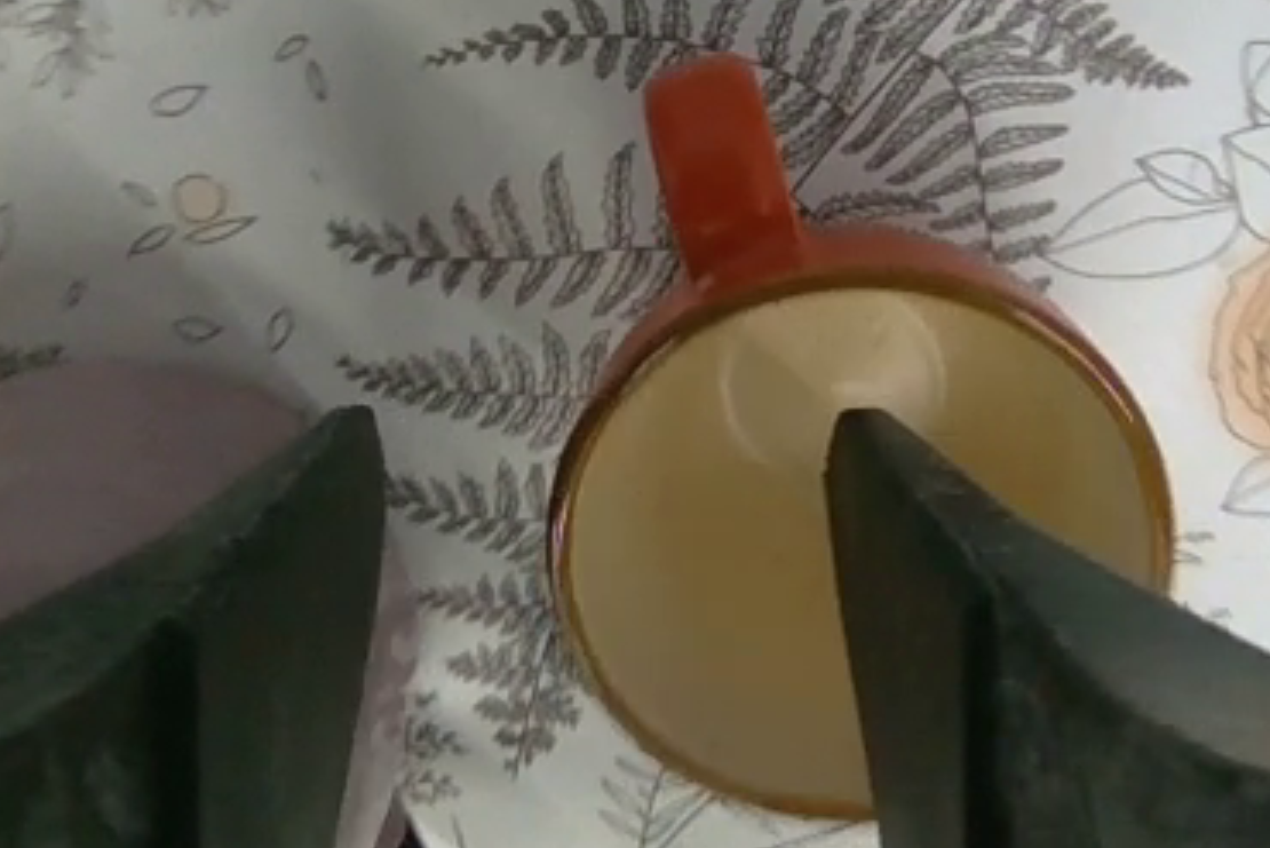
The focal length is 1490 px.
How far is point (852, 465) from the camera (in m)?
0.131
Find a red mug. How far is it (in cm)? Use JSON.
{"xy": [825, 321], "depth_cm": 14.7}
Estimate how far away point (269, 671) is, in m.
0.098
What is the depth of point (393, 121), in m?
0.202
